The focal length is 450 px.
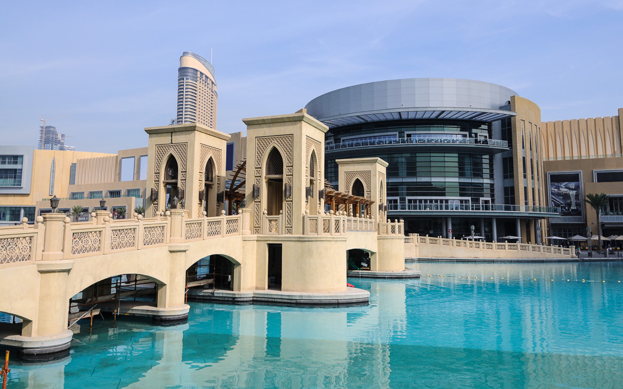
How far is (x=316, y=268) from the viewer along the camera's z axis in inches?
730

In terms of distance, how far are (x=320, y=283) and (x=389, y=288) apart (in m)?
7.71

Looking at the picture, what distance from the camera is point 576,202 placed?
199 feet

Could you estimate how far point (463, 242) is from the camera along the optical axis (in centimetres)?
4434

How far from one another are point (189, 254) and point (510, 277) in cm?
2413

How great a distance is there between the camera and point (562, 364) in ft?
36.7

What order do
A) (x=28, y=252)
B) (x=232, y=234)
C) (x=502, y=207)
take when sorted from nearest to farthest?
(x=28, y=252), (x=232, y=234), (x=502, y=207)

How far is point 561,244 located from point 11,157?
88.2 m

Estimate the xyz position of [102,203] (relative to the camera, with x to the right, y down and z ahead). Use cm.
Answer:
(-756, 33, 1623)

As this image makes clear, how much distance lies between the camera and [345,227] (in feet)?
65.2

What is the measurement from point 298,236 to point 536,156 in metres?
52.2

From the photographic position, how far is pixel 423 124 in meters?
57.8

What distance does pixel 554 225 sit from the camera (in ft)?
208

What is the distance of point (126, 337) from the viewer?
13.3 metres

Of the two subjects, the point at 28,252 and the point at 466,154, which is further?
the point at 466,154

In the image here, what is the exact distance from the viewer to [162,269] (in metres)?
14.5

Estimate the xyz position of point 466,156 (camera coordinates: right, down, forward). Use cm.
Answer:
(1978, -492, 5731)

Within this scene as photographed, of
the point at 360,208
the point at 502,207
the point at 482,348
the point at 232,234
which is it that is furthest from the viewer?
the point at 502,207

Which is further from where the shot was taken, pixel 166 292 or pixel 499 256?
pixel 499 256

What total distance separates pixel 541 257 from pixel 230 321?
3879 cm

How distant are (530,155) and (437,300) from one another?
44695mm

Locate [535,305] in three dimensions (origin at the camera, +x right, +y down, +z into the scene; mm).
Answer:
(9939, 4963, 19906)

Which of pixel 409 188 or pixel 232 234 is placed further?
pixel 409 188
